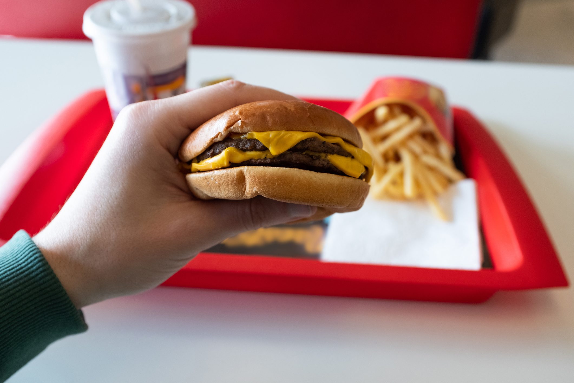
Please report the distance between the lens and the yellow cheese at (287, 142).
About 32.7 centimetres from the camera.
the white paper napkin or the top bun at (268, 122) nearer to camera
The top bun is closer to the camera.
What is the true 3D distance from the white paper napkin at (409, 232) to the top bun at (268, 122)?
approx 25.6 centimetres
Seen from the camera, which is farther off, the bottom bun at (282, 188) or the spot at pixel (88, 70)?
the spot at pixel (88, 70)
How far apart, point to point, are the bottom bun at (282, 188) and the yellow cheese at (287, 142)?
About 2.5 centimetres apart.
